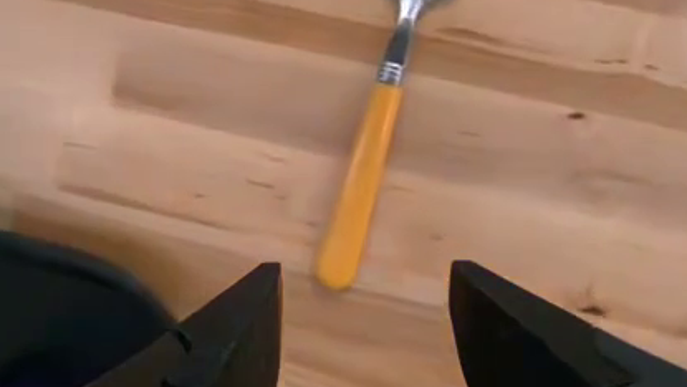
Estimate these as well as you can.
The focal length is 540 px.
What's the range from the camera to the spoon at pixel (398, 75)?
That's 0.236 meters.
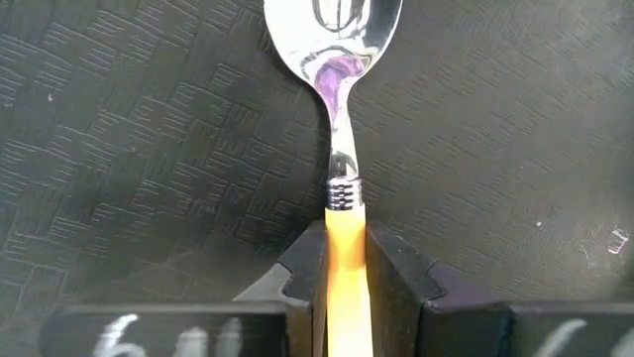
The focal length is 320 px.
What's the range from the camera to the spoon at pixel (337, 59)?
That's 0.090 meters.
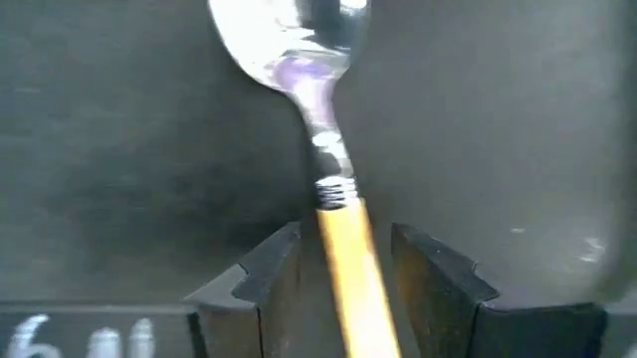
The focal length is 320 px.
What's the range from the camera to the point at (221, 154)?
That's 0.099 meters.
